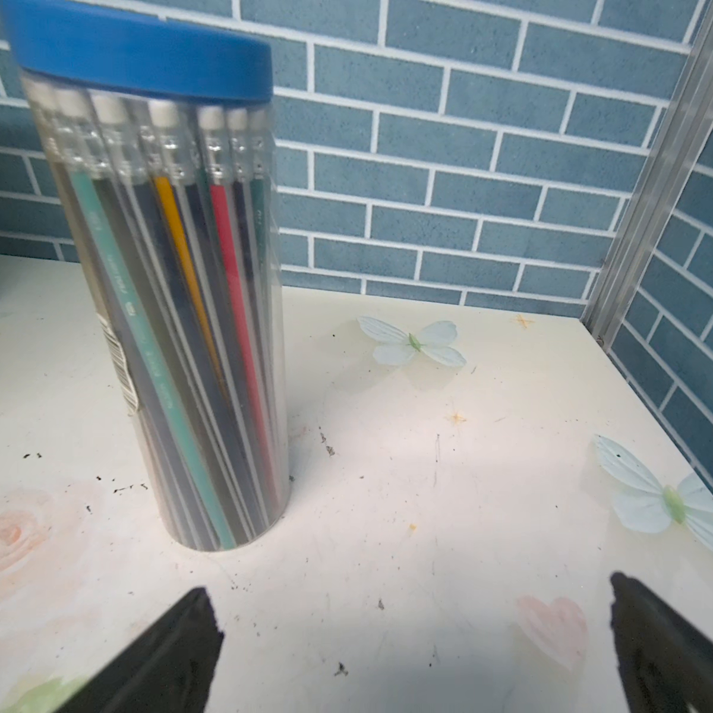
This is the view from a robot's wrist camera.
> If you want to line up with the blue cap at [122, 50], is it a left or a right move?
left
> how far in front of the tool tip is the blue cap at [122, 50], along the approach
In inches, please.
approx. 2.4 in
